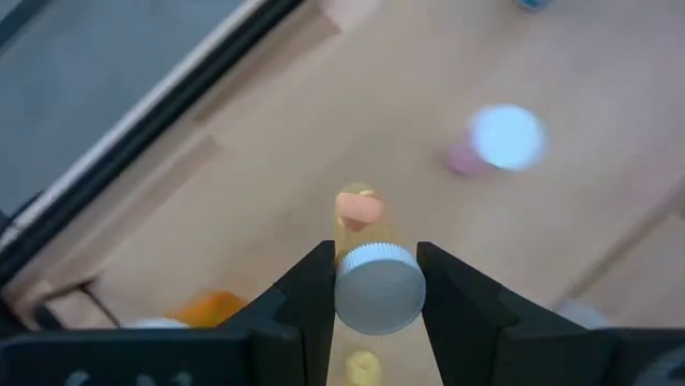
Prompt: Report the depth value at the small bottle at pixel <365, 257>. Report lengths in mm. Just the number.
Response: 86

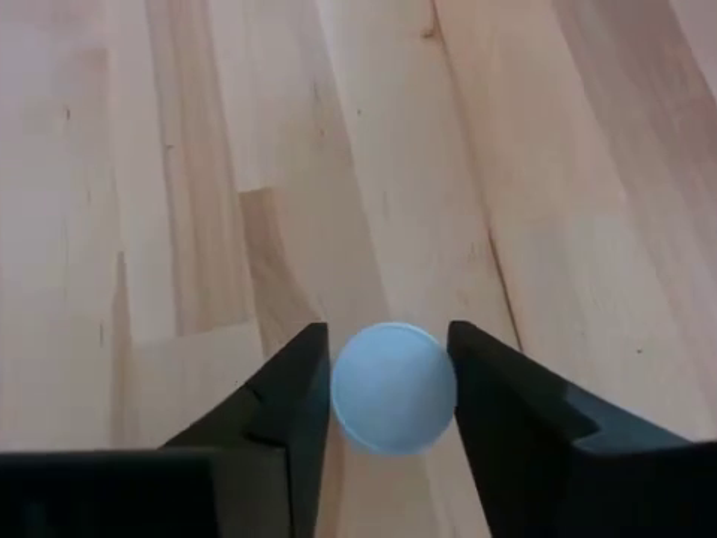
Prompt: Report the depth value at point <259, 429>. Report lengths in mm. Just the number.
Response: 62

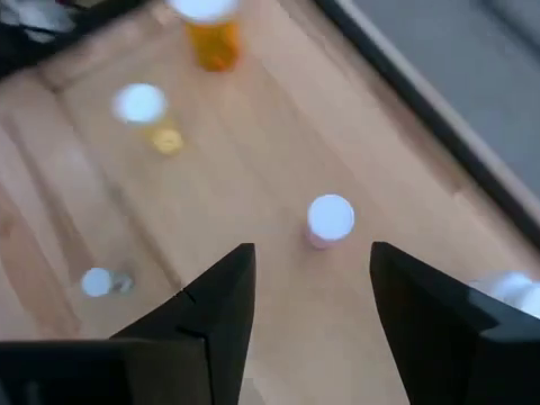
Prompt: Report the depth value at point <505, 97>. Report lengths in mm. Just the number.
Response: 460

